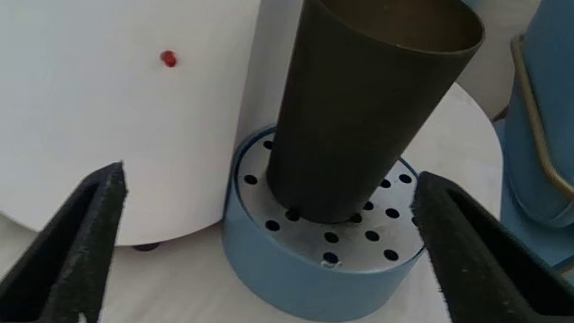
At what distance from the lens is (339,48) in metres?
0.187

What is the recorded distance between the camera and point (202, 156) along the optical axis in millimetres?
234

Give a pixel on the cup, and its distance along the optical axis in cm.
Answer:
(364, 90), 19.4 cm

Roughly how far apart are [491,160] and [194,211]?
0.892 ft

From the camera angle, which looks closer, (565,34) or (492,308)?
(492,308)

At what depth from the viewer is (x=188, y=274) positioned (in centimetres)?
27.0

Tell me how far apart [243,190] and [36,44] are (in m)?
0.127

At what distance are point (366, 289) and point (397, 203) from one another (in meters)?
0.058

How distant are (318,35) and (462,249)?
11.4 cm

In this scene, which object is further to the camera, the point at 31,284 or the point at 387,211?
the point at 387,211

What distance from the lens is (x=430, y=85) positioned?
0.195 m

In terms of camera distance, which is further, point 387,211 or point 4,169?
point 387,211

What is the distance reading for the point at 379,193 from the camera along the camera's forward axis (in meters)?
0.285

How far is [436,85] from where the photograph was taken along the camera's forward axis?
19.7cm

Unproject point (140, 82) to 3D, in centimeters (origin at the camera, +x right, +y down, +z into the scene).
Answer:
(-5.9, -3.2, 18.7)

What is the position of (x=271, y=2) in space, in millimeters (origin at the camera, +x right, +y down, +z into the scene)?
(-8, -71, 222)

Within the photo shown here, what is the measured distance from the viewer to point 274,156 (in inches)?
9.97

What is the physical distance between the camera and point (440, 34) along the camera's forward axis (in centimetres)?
23.2
